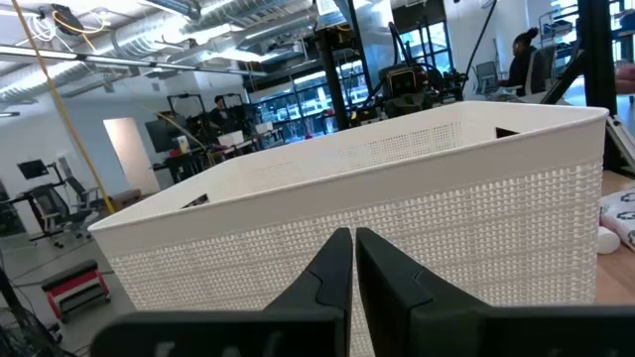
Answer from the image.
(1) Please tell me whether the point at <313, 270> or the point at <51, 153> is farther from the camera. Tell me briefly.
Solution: Farther: the point at <51, 153>
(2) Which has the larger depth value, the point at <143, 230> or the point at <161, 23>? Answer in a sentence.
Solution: The point at <161, 23> is farther.
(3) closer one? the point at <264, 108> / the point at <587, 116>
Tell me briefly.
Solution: the point at <587, 116>
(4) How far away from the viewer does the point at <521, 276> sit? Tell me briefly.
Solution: Close to 205 millimetres.
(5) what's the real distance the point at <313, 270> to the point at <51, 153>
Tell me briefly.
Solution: Straight line: 6301 millimetres.
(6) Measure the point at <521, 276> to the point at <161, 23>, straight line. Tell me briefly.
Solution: Somewhere around 4915 millimetres.
